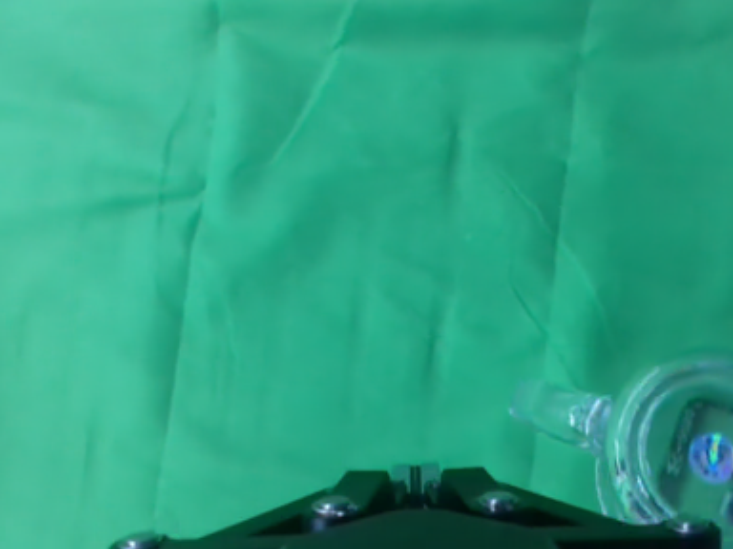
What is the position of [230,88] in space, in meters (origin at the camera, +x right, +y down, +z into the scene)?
(-0.067, -0.092, 0.428)

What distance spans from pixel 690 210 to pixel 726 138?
0.040 m

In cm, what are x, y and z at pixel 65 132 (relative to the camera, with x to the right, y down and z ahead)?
(-14.6, -7.0, 43.3)

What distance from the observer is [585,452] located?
1.379 feet

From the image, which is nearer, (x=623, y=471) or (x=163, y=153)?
(x=623, y=471)

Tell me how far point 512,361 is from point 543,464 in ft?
0.172

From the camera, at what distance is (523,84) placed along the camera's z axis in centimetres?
41.9

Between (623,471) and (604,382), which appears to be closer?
(623,471)

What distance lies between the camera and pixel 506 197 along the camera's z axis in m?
0.421

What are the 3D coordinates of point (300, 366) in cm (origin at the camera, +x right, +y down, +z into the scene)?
(-3.2, 4.5, 43.0)

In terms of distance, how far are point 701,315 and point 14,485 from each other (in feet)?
1.135

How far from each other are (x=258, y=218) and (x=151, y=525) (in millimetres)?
159

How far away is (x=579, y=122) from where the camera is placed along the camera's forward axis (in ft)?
1.370

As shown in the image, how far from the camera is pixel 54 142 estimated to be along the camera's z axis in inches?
17.07

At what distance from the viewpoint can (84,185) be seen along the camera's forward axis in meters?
0.434

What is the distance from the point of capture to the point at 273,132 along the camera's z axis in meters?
0.428

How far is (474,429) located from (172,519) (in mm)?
154

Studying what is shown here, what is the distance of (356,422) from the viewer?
1.405 ft

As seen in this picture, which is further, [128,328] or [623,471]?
[128,328]

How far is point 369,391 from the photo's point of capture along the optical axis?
0.428 metres

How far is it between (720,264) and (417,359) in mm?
157
